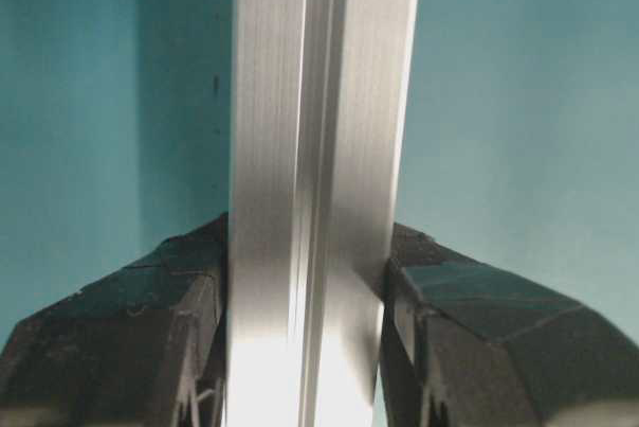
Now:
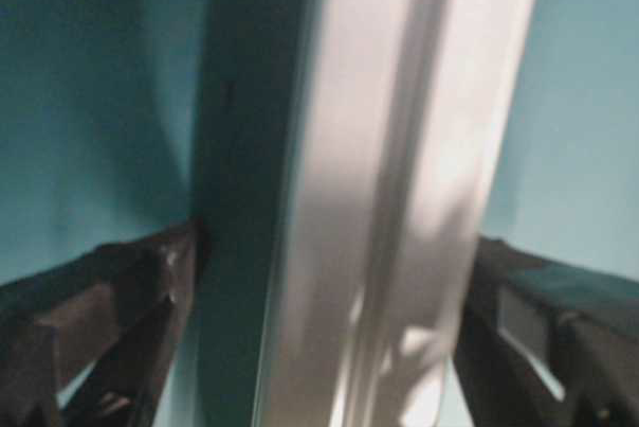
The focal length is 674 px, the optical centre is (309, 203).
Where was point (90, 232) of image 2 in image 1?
[128, 137]
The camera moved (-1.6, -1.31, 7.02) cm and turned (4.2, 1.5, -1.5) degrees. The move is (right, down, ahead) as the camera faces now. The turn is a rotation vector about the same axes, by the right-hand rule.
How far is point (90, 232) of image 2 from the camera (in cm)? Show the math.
Same point in image 1: (128, 137)
Lens distortion: small
With the camera's turn undone = (128, 137) rotated by (-4.2, -1.5, 1.5) degrees = (111, 181)
Shift in y = 181 − 232 = -51 px
Pixels from centre = 181 − 203 = -22 px
Depth = (focal length × move down − pixels from centre × move ahead) / shift = (674 × (-1.31) − (-22) × 7.02) / (-51) = (-882.94 − (-154.44)) / (-51) = -728.5 / (-51) = 14.3 cm
